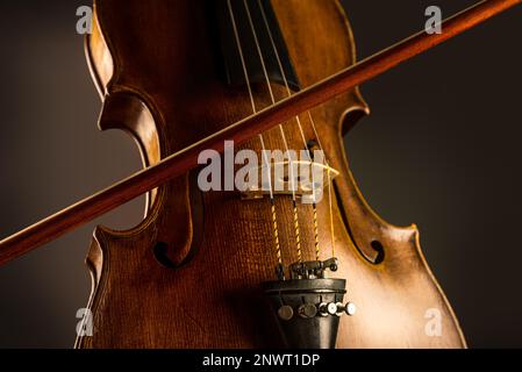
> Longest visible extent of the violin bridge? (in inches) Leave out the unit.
1.8
